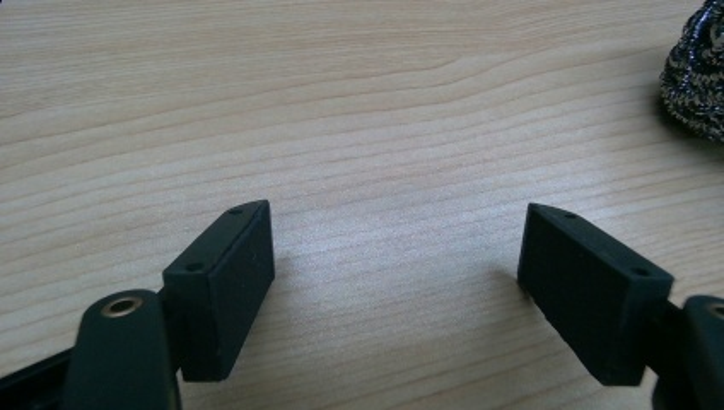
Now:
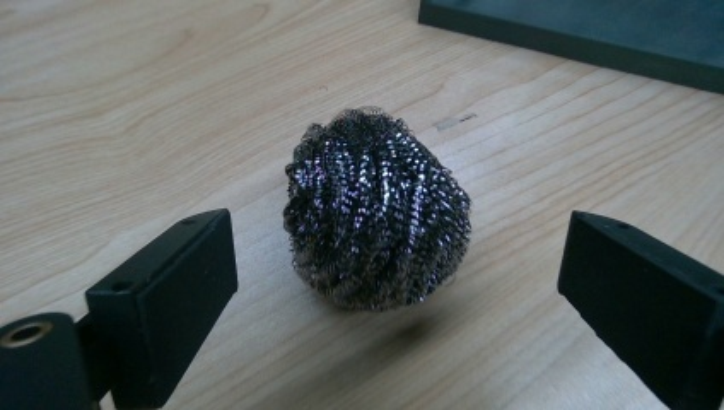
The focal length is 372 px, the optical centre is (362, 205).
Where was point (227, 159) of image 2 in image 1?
[560, 28]
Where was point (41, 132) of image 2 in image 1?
out of view
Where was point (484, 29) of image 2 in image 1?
out of view
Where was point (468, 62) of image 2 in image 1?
out of view
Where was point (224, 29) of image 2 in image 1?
out of view
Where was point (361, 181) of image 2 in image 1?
out of view
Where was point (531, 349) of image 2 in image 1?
out of view
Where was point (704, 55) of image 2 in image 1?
out of view
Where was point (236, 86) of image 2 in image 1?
out of view
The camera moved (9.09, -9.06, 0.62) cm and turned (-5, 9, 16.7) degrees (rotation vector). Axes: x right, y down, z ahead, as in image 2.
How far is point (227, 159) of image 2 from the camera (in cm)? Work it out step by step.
Match in image 1: (560, 28)
Lens distortion: small
With the camera's turn undone = (560, 28) rotated by (5, -9, -16.7) degrees = (437, -43)
Disparity in x = 437 - 227 = 210 px
Pixels from centre = 437 - 362 = 75 px
Depth = (focal length · move right - pixels from centre · move ahead) / disparity = (372 · 9.09 - 75 · 0.62) / 210 = (3381.48 - 46.5) / 210 = 3334.98 / 210 = 15.9 cm
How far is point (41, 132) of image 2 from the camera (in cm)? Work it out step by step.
Match in image 1: out of view, so can't triangulate
Estimated depth ≈ 16.1 cm
